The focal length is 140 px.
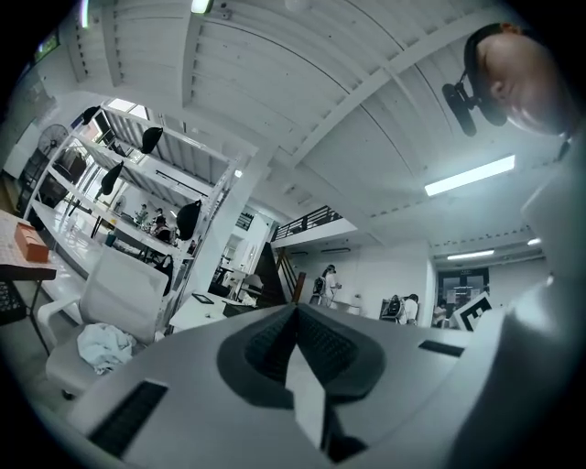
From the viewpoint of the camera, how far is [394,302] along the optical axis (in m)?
1.718

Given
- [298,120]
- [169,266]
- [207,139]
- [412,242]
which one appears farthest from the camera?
[207,139]

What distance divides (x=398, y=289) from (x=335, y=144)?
327.0cm

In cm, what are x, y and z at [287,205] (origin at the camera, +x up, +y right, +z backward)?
(128.6, -21.0, -581.7)

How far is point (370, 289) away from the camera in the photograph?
3.169 metres

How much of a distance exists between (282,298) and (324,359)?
4635 millimetres

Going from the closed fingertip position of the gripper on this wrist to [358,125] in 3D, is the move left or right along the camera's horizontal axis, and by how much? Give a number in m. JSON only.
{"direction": "right", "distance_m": 0.738}

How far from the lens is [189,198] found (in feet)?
2.703

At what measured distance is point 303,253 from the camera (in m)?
5.904

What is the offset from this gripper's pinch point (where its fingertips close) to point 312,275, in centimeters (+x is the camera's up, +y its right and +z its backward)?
(-143.9, 73.5, -491.1)

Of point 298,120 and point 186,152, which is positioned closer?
point 186,152

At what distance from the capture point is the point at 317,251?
17.466 ft

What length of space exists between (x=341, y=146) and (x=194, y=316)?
2.206m

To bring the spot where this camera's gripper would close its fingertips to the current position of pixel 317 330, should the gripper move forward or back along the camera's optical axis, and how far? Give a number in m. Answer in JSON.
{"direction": "back", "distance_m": 0.031}

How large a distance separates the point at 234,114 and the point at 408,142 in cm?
227.2

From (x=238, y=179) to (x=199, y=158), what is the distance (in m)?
0.503

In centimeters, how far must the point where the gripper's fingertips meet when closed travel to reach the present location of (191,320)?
73.6

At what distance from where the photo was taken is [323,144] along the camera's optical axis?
1.627 meters

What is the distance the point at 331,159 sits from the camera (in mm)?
1821

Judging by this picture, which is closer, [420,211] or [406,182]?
[406,182]

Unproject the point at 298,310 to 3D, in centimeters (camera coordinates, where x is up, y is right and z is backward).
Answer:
(-5.8, 0.5, -10.0)

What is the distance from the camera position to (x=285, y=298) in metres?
4.267

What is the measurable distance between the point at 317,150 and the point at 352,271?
3.401m

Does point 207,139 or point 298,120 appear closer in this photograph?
point 298,120

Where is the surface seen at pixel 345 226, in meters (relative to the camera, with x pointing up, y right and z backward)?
(0.217, 1.295, -3.249)

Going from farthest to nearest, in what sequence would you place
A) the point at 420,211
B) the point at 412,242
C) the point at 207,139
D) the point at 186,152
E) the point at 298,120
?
1. the point at 207,139
2. the point at 412,242
3. the point at 420,211
4. the point at 298,120
5. the point at 186,152

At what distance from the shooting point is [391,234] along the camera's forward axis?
297.5cm
